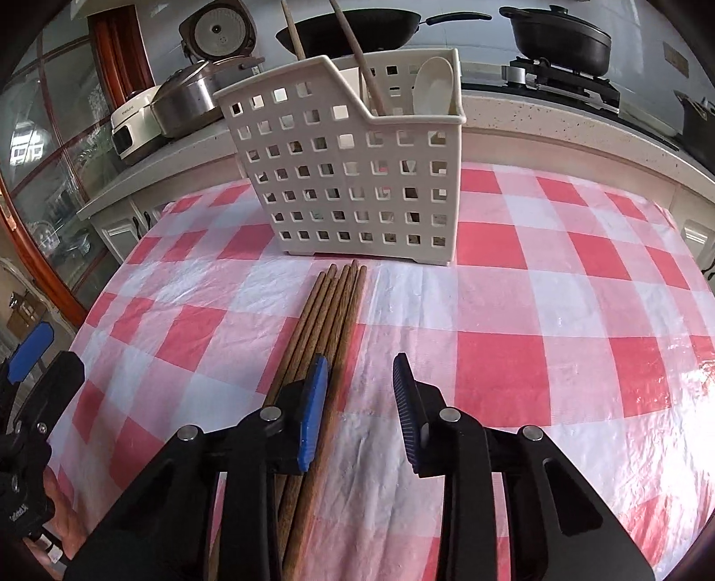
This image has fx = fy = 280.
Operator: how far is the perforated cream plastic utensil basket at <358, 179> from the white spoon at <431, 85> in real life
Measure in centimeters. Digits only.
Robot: 9.5
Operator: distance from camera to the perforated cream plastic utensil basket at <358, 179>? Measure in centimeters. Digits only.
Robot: 15.8
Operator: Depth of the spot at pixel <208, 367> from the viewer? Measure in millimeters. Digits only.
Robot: 169
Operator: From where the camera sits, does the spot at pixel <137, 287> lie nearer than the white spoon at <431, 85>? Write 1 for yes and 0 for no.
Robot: 0
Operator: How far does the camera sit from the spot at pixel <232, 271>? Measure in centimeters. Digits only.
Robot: 23.6
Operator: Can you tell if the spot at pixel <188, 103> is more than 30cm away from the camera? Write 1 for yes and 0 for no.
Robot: 1
